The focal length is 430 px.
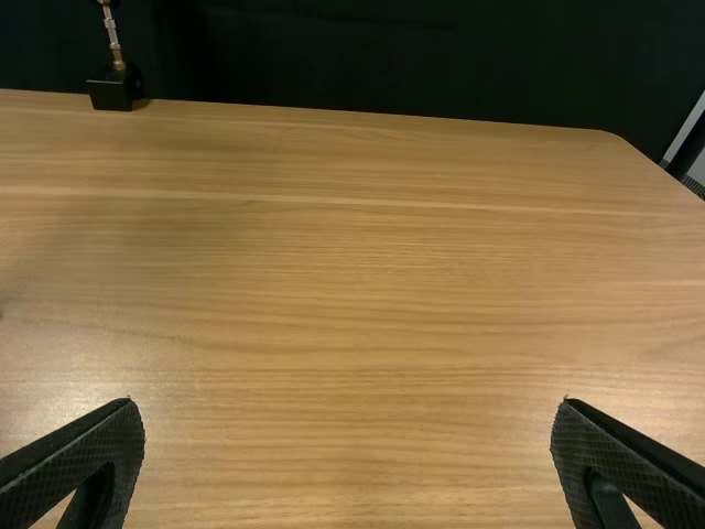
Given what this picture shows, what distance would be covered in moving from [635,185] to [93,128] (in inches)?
24.83

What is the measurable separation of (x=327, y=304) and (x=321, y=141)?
26.9 centimetres

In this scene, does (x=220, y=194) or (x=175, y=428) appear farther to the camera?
(x=220, y=194)

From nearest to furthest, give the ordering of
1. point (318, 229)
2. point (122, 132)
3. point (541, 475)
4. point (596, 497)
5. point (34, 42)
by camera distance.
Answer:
point (596, 497), point (541, 475), point (318, 229), point (122, 132), point (34, 42)

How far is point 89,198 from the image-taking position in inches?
14.86

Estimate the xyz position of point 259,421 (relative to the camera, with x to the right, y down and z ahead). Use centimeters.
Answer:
(-4.7, 8.5, 23.3)

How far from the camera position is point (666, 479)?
0.200 ft

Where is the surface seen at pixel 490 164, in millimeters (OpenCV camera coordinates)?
(171, -120, 503)

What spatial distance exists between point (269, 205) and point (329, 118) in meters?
0.225

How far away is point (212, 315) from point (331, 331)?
8.1 centimetres

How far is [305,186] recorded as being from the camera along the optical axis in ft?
1.401

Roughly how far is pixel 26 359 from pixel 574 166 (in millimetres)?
571

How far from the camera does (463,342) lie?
0.956 ft

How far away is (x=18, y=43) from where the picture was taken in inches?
24.91

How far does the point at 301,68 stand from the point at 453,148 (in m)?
0.285

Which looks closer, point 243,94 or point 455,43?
point 455,43

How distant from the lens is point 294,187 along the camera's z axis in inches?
16.66

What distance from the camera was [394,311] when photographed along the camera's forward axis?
0.308 metres

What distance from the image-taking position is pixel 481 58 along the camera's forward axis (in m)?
0.646

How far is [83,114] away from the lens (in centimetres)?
50.6

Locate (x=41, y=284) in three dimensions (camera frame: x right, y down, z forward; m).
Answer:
(-0.212, 0.013, 0.294)

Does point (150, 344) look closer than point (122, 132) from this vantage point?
Yes

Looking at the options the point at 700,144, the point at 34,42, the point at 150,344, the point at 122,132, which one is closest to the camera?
the point at 150,344
